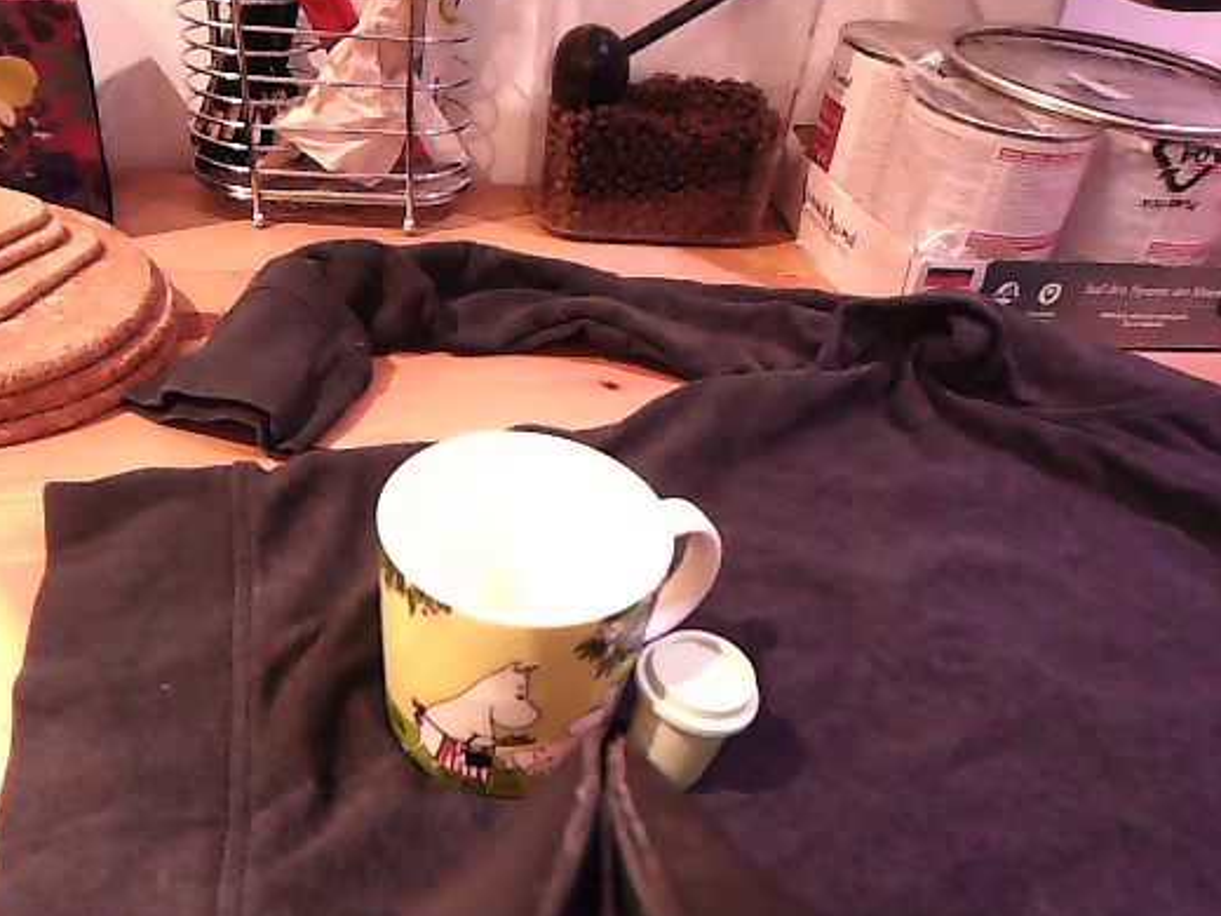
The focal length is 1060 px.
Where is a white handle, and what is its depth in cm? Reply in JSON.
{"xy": [689, 583], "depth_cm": 34.8}
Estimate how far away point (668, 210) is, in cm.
63.8
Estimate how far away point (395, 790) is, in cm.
30.0
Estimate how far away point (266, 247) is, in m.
0.585
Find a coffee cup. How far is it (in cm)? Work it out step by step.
Position in the image: (590, 588)
Endpoints: (397, 734), (609, 455)
Size in pixels = sqrt((609 - 397)^2 + (734 - 455)^2) = 350 px
Real size: about 10.5 cm
Distance = focal length * real size / size in pixels = 1060 * 10.5 / 350 = 31.8 cm
